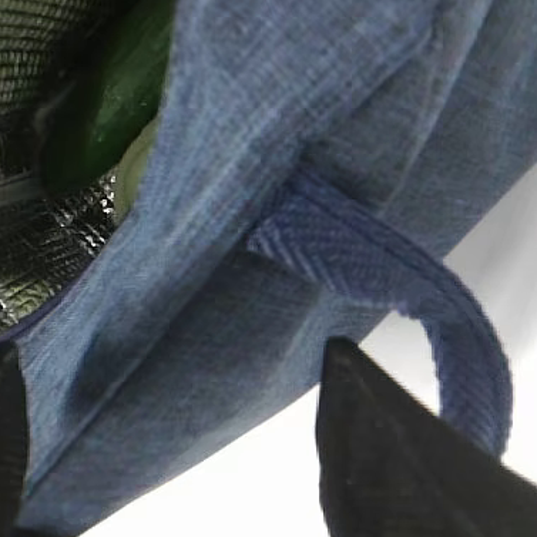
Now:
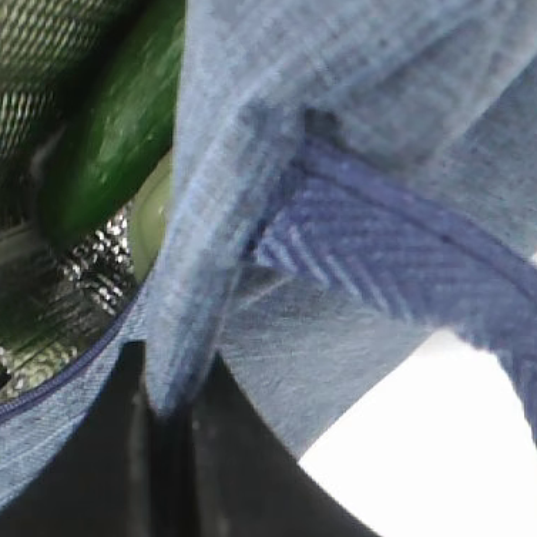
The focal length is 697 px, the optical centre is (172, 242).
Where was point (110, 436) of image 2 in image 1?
on the gripper
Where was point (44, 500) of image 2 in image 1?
on the gripper
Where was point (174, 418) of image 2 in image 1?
on the gripper
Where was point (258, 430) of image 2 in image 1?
on the gripper
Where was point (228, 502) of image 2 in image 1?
on the gripper
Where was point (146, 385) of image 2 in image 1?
moved
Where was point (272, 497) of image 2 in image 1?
on the gripper
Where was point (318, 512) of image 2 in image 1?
on the gripper
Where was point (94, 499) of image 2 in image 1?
on the gripper
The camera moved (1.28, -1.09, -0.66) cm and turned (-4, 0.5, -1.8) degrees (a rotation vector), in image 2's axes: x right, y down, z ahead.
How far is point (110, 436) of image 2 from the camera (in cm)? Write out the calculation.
Match in image 1: it moves with the camera, so can't triangulate
Estimated depth: about 8.6 cm
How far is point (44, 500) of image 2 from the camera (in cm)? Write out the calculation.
Match in image 1: it moves with the camera, so can't triangulate
Estimated depth: about 7.3 cm
